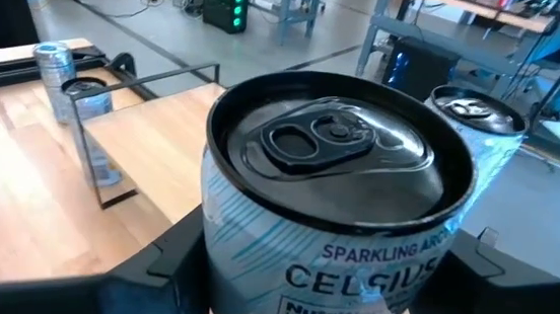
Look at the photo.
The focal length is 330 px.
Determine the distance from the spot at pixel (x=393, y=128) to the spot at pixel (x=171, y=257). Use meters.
0.06 metres
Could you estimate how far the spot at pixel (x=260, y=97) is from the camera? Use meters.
0.09 metres
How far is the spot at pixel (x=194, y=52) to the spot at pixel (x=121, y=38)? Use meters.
0.68 metres
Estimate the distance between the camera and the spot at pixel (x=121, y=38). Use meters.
3.04 metres
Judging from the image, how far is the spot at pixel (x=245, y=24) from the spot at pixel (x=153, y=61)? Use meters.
1.24 metres
